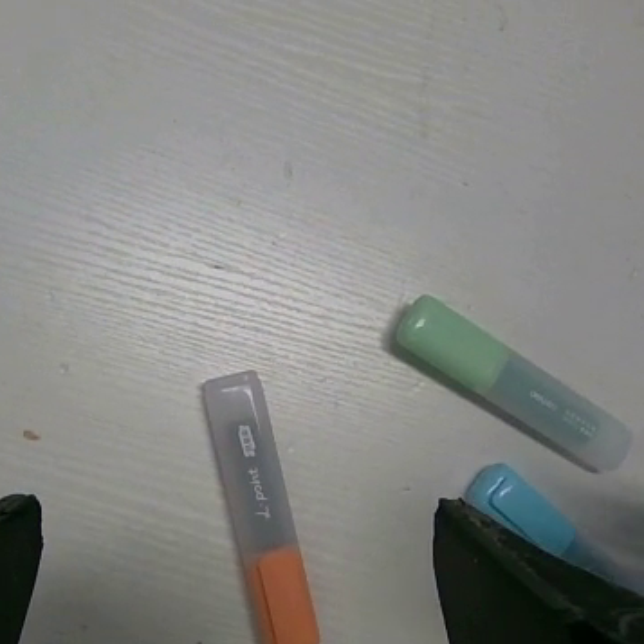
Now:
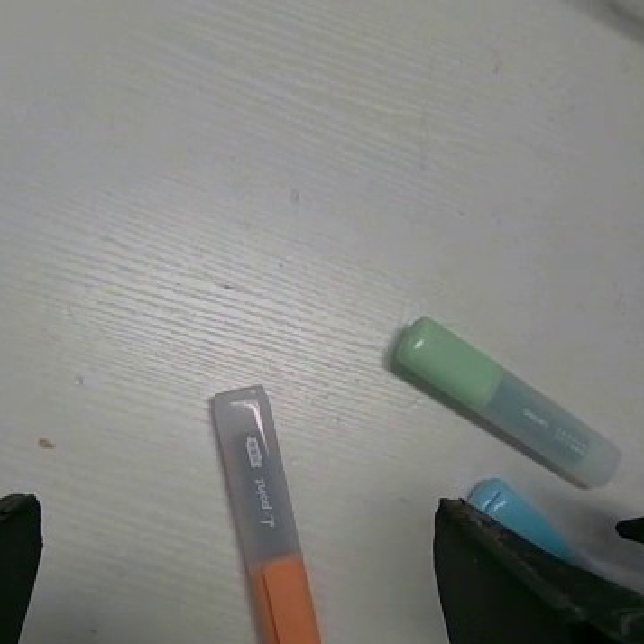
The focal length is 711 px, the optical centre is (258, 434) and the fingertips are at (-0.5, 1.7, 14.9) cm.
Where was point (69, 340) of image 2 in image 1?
[53, 326]
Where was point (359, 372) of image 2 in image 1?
[358, 354]
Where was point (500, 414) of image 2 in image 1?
[506, 396]
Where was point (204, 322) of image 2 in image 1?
[194, 304]
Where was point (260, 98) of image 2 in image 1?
[250, 64]
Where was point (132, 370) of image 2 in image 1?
[119, 356]
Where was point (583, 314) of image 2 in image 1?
[594, 289]
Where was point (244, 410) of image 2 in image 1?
[236, 397]
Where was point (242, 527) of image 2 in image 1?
[236, 519]
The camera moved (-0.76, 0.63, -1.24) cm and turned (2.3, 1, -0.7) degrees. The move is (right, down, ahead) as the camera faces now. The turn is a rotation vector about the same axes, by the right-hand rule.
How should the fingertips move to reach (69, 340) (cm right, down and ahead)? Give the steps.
Match in image 1: (53, 326)
Lens distortion: small
Corrected for the turn = (53, 326) rotated by (-2.3, -1, 0.7) degrees = (42, 352)
Disparity in x = 42 − 69 = -27 px
Pixels from centre = 42 − 258 = -216 px
Depth = (focal length × move right − pixels from centre × move ahead) ÷ disparity = (711 × (-0.76) − (-216) × (-1.24)) ÷ (-27) = (-540.36 − 267.84) ÷ (-27) = -808.2 ÷ (-27) = 29.9 cm
Right of the camera = (x − centre x) × depth ÷ focal length = (69 − 258) × 29.9 ÷ 711 = -7.9 cm
Down from the camera = (y − centre y) × depth ÷ focal length = (340 − 434) × 29.9 ÷ 711 = -4.0 cm
From the fingertips = (right, down, depth) − fingertips = (-7.9, -4.0, 29.9) − (-0.5, 1.7, 14.9) = (-7.4, -5.7, 15.0) cm
Would the fingertips close on that exact spot? no
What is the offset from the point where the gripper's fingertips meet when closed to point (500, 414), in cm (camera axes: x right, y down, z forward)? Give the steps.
Match in image 1: (506, 396)
Lens distortion: small
Corrected for the turn = (506, 396) rotated by (-2.3, -1, 0.7) degrees = (492, 428)
Disparity in y = 428 − 414 = 14 px
Pixels from centre = 428 − 434 = -6 px
Depth = (focal length × move down − pixels from centre × move ahead) ÷ disparity = (711 × 0.63 − (-6) × (-1.24)) ÷ 14 = (447.93 − 7.44) ÷ 14 = 440.49 ÷ 14 = 31.5 cm
Right of the camera = (x − centre x) × depth ÷ focal length = (500 − 258) × 31.5 ÷ 711 = 10.7 cm
Down from the camera = (y − centre y) × depth ÷ focal length = (414 − 434) × 31.5 ÷ 711 = -0.9 cm
From the fingertips = (right, down, depth) − fingertips = (10.7, -0.9, 31.5) − (-0.5, 1.7, 14.9) = (11.2, -2.6, 16.6) cm
Would the fingertips close on that exact spot? no
